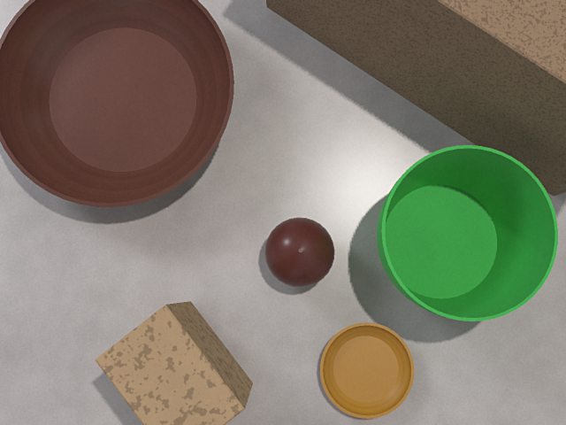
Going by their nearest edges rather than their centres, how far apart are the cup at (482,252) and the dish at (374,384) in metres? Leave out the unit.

0.023

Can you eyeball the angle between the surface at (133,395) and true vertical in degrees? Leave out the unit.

90

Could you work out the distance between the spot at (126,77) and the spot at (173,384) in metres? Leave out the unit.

0.195

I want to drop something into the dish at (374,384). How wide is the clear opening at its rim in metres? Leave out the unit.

0.051

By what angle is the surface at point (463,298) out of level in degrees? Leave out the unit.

75

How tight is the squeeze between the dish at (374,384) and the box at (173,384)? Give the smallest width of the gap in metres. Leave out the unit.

0.039

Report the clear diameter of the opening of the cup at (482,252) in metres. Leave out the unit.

0.084

